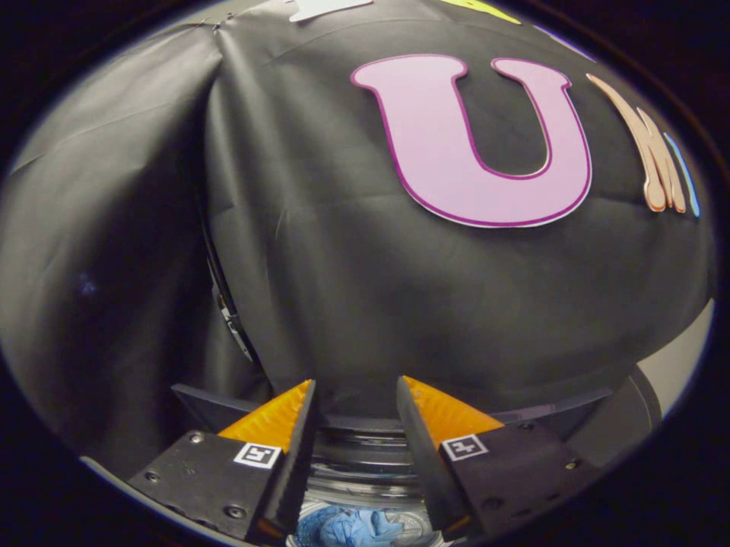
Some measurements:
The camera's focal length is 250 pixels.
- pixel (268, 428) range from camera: 3 in
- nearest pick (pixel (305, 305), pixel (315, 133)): pixel (315, 133)
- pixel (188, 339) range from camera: 12 in
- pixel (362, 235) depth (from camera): 12 in
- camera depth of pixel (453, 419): 3 in
